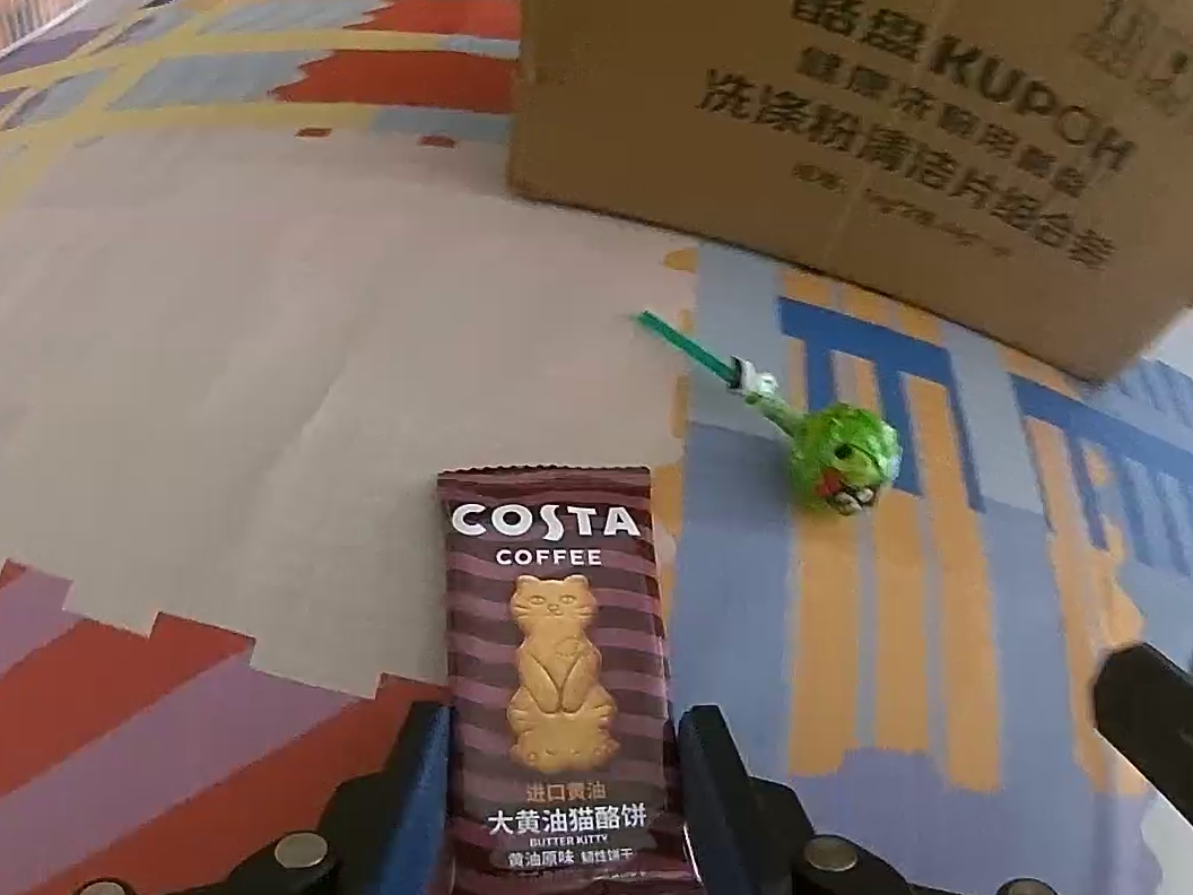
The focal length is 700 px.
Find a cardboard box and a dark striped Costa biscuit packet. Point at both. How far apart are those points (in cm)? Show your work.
Cardboard box: pixel (820, 32), depth ≈ 12.7 cm
Dark striped Costa biscuit packet: pixel (563, 792), depth ≈ 11.3 cm
Offset in the image plane ≈ 17.9 cm
Depth offset = 12.7 − 11.3 = 1.4 cm
Total distance = √(offset in the image plane² + depth offset²) = √(17.9² + 1.4²) = 18.0 cm
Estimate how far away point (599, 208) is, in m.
0.20
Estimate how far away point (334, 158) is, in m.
0.21
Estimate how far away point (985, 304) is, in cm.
18.6
